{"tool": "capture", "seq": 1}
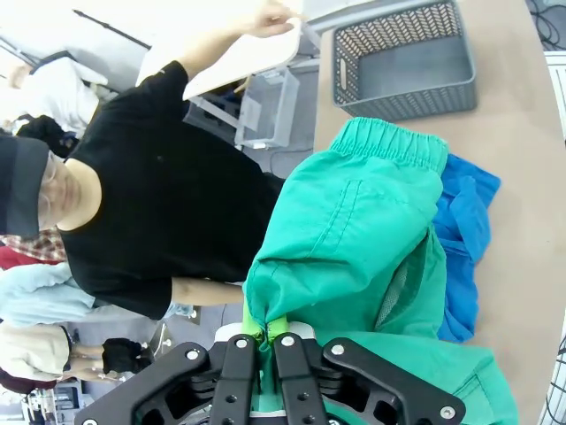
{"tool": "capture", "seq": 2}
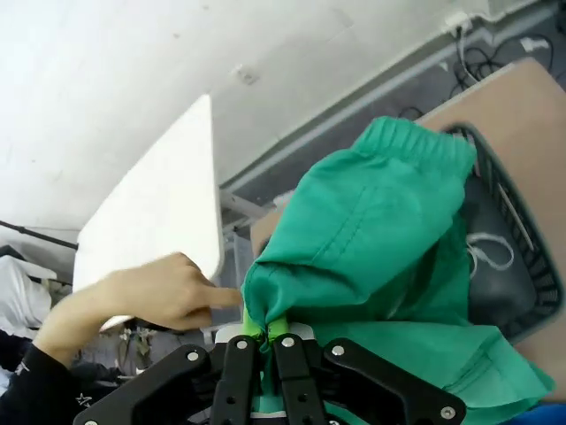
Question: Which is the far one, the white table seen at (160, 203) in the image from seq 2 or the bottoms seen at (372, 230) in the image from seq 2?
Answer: the white table

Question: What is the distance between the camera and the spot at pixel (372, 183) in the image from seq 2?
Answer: 16.5cm

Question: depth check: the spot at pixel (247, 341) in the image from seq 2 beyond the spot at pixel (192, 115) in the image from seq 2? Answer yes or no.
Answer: no

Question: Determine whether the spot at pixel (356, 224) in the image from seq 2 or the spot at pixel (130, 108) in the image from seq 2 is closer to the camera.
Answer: the spot at pixel (356, 224) in the image from seq 2

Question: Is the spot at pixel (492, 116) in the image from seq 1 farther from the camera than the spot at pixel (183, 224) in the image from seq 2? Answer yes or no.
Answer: no

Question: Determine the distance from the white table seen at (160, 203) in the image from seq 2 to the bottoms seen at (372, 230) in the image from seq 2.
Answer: 86.1cm

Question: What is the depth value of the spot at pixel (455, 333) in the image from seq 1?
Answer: 48.4cm

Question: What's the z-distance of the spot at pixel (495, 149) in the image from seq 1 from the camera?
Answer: 52.7cm

